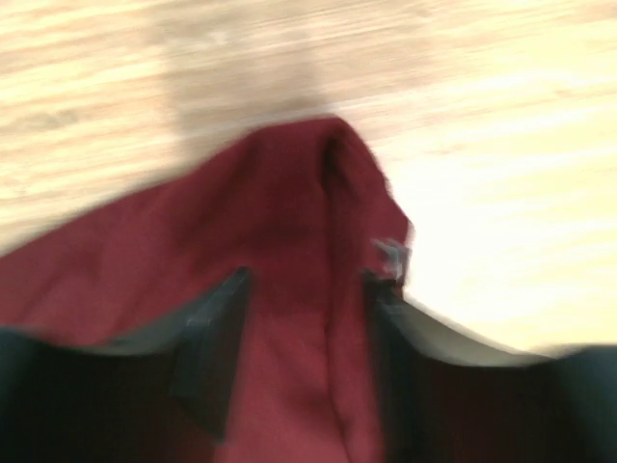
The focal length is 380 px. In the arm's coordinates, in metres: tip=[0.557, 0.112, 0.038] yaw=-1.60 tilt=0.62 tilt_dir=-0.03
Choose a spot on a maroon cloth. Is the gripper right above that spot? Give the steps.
Maroon cloth: pixel (292, 203)
Spot straight below the gripper: (303, 261)
Offset right in the image ≈ -0.005 m
Offset up in the image ≈ 0.027 m
Image right, in the arm's axes = (cos(yaw), sin(yaw)) = (cos(-1.60), sin(-1.60)) = (-0.029, -1.000)
Image up, in the arm's axes = (-sin(yaw), cos(yaw)) = (1.000, -0.029)
Move = offset right × image right + offset up × image up = -0.005 × (-0.029, -1.000) + 0.027 × (1.000, -0.029) = (0.027, 0.004) m
New position = tip + move = (0.557, 0.112) + (0.027, 0.004) = (0.584, 0.116) m
Distance to move = √(0.027² + 0.004²) = 0.027 m
Lined up (within 0.02 m)? 0.027 ≥ 0.02, so no
